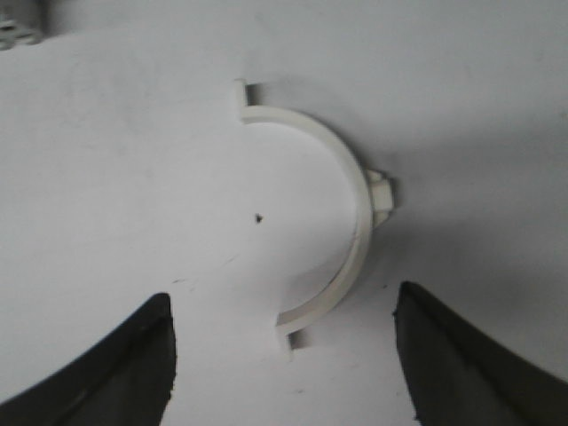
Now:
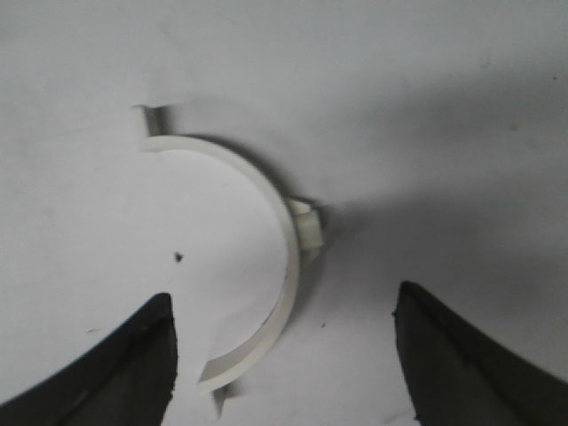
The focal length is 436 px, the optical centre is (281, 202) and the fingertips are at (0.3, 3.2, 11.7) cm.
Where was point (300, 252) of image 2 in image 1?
[372, 213]
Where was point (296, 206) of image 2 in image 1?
[371, 175]
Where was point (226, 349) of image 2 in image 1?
[298, 301]
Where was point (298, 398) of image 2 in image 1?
[360, 351]
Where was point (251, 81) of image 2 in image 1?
[334, 66]
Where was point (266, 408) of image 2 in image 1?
[331, 358]
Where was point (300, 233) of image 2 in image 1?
[373, 197]
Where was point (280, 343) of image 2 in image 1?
[346, 299]
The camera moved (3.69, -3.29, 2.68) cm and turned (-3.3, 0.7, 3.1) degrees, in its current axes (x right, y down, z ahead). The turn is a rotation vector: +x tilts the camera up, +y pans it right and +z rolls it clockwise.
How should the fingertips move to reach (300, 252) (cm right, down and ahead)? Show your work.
In image 1: (372, 213)
Lens distortion: small
With the camera's turn undone = (372, 213) rotated by (3.3, -0.7, -3.1) degrees = (366, 183)
Shift in y = 183 - 252 = -69 px
Pixels from centre = 183 - 202 = -19 px
Depth = (focal length × move down - pixels from centre × move ahead) / shift = (436 × (-3.29) - (-19) × 2.68) / (-69) = (-1434.44 - (-50.92)) / (-69) = -1383.52 / (-69) = 20.1 cm
Right of the camera = (x - centre x) × depth / focal length = (300 - 281) × 20.1 / 436 = 0.9 cm
Down from the camera = (y - centre y) × depth / focal length = (252 - 202) × 20.1 / 436 = 2.3 cm
Offset = (right, down, depth) - fingertips = (0.9, 2.3, 20.1) - (0.3, 3.2, 11.7) = (0.6, -0.9, 8.4) cm
Between the fingers? no
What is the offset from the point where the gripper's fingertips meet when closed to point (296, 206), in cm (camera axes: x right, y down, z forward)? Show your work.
In image 1: (371, 175)
Lens distortion: small
With the camera's turn undone = (371, 175) rotated by (3.3, -0.7, -3.1) degrees = (364, 145)
Shift in x = 364 - 296 = 68 px
Pixels from centre = 364 - 281 = 83 px
Depth = (focal length × move right - pixels from centre × move ahead) / shift = (436 × 3.69 - 83 × 2.68) / 68 = (1608.84 - 222.44) / 68 = 1386.4 / 68 = 20.4 cm
Right of the camera = (x - centre x) × depth / focal length = (296 - 281) × 20.4 / 436 = 0.7 cm
Down from the camera = (y - centre y) × depth / focal length = (206 - 202) × 20.4 / 436 = 0.2 cm
Offset = (right, down, depth) - fingertips = (0.7, 0.2, 20.4) - (0.3, 3.2, 11.7) = (0.4, -3.0, 8.7) cm
Between the fingers? no
